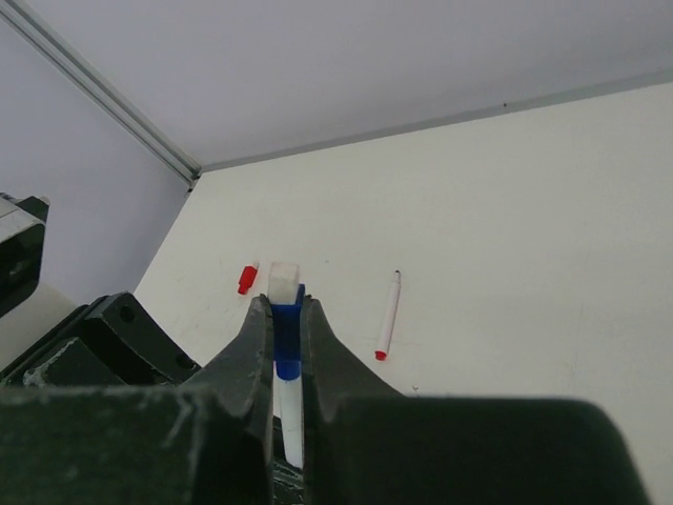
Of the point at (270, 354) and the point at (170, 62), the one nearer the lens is the point at (270, 354).
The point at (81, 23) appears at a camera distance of 579 millimeters.
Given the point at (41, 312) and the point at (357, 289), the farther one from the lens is the point at (357, 289).
